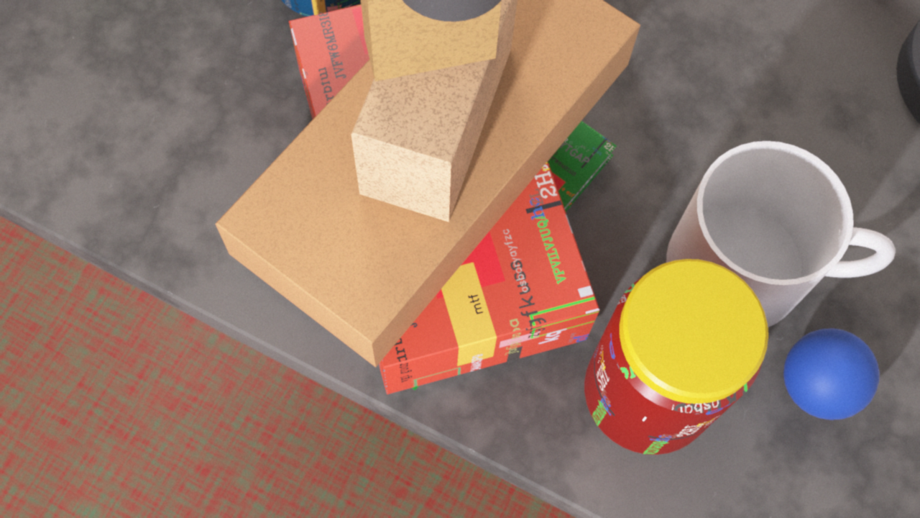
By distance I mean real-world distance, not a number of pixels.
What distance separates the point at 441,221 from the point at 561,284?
8.4 centimetres

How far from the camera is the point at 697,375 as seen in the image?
54.7 cm

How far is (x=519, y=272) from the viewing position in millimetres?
629

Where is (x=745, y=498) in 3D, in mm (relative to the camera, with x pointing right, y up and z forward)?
(170, -142, 660)

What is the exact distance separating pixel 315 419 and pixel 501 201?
39.29 inches

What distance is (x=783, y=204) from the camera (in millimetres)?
700

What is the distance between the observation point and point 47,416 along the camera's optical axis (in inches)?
60.83

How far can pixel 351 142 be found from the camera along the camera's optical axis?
1.983ft

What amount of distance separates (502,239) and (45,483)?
110.3 centimetres

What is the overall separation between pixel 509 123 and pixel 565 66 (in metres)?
0.05

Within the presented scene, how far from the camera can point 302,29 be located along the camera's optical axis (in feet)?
2.24

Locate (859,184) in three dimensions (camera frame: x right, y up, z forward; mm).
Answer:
(265, 49, 736)

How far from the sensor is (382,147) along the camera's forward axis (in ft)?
1.74

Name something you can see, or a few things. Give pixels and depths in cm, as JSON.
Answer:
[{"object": "ball", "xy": [831, 374], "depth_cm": 63.5}]

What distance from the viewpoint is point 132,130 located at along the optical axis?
737 millimetres

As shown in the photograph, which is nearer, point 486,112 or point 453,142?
point 453,142

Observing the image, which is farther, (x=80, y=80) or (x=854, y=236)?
(x=80, y=80)

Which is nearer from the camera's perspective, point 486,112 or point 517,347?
point 486,112
